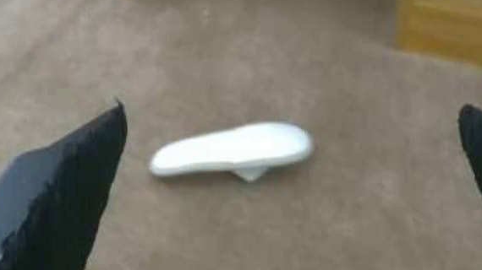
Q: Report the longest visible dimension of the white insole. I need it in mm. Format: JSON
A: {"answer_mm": 257}
